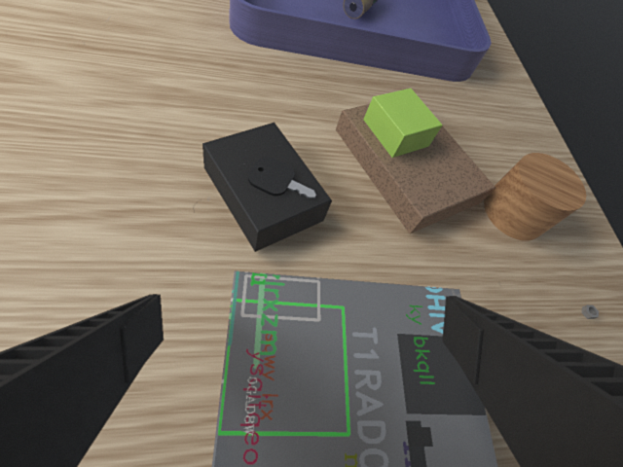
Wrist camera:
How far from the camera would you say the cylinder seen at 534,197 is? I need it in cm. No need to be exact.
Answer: 28 centimeters
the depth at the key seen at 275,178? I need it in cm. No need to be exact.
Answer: 26 centimeters
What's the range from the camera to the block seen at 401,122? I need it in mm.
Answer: 286 millimeters
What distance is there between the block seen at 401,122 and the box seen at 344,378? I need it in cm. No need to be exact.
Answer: 20 centimeters
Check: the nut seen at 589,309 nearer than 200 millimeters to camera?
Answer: nope
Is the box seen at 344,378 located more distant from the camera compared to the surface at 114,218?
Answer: nope
